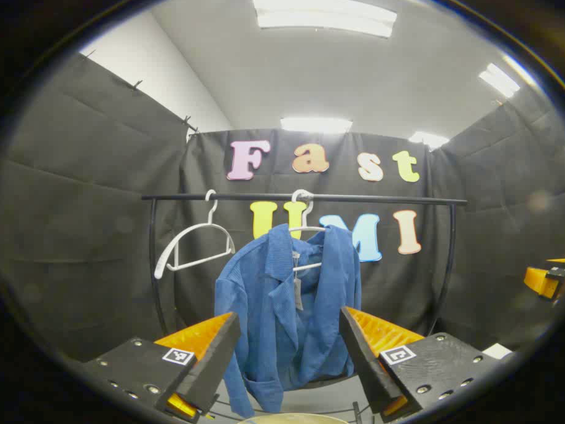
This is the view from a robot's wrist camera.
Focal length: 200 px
Input: Please tell me the depth of the black metal clothes rail at (304, 198) as seen from the camera. Answer in centimeters. Digits only.
Output: 46.2
Input: Is the blue textured fabric jacket at (290, 308) more distant from the camera than 20 centimeters?
Output: Yes.
Input: What's the camera depth reading for point (280, 280) in centimeters? Digits only.
Output: 37.4
Input: which one is more distant point (357, 244) or point (345, 279)
Output: point (357, 244)
Input: What's the additional depth of point (212, 99) compared with point (272, 143) in centimeters? Digits only.
Output: 138.0
Input: Which one is more distant from the lens: point (393, 104) or point (215, 182)?
Output: point (393, 104)
